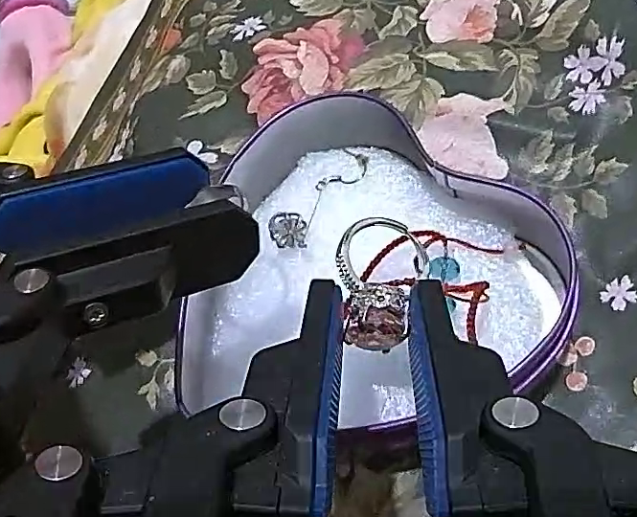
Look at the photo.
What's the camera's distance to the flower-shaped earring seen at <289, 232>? Approx. 16.5 centimeters
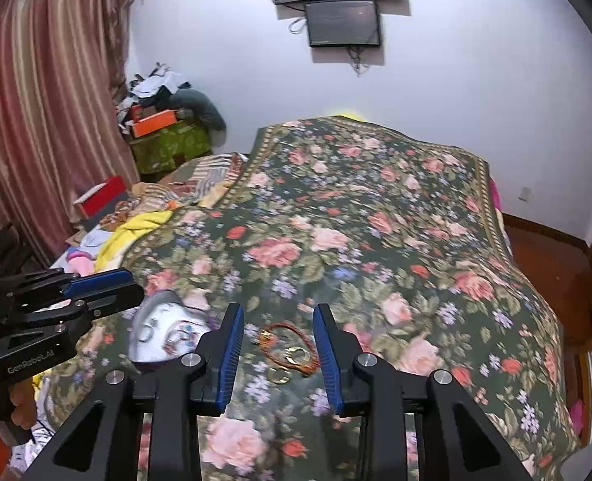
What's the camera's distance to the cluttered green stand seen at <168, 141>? Approx. 138.9 centimeters
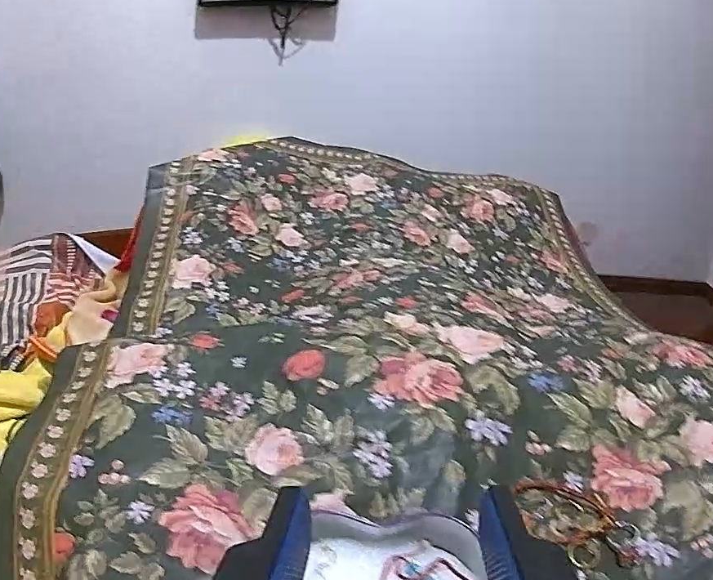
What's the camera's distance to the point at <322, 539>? Approx. 21.4 centimeters
